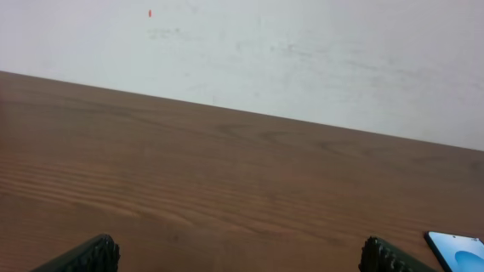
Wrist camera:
- I need the offset from my fingertips to the phone along my own left/right, up/down and forward/back axes. I need it in m.
- right by 0.267 m, then down by 0.185 m, then forward by 0.157 m
